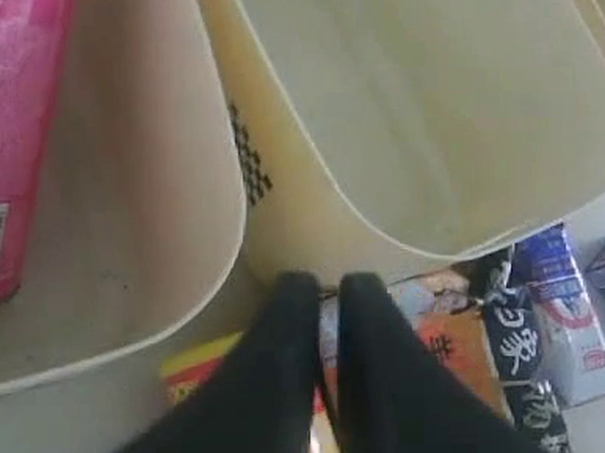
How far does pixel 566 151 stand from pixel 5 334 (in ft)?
0.918

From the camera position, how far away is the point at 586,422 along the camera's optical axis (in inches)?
18.52

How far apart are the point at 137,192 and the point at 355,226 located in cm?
13.1

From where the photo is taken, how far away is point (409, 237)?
1.502ft

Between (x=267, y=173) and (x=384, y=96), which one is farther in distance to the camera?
(x=384, y=96)

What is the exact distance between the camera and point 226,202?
26.9cm

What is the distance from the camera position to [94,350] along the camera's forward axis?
14.99 inches

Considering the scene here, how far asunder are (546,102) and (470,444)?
1.118 feet

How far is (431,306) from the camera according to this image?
1.262 feet

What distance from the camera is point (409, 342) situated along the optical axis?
0.097 meters

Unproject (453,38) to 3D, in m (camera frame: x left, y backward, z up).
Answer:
(-0.087, -0.431, 0.107)

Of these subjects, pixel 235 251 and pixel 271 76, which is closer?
pixel 235 251

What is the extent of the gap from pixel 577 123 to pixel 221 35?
0.180m

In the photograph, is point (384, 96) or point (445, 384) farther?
point (384, 96)

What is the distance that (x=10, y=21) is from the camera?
29.1 centimetres

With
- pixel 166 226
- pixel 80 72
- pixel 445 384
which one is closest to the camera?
pixel 445 384

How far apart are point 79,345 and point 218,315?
2.76 inches

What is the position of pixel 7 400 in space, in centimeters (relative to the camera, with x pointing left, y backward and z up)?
(13.3, -36.9, -7.8)

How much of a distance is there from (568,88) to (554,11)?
40mm

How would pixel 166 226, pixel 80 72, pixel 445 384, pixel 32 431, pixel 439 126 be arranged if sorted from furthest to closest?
pixel 439 126 → pixel 80 72 → pixel 32 431 → pixel 166 226 → pixel 445 384

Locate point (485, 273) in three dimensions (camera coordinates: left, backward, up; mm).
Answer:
(-97, -409, -25)

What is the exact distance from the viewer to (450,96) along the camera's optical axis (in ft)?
1.482

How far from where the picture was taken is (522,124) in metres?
0.404
